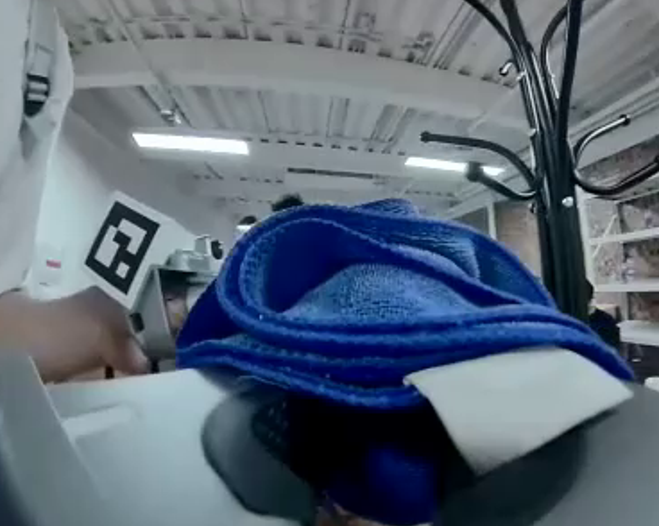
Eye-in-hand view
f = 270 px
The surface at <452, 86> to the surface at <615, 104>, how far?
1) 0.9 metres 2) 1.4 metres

2

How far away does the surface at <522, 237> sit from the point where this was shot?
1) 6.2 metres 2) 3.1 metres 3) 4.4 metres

2

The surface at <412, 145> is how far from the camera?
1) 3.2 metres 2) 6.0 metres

1

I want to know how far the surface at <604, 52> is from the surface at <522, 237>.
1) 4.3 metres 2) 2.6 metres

2

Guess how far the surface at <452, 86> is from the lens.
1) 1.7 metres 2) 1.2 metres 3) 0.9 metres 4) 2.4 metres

1

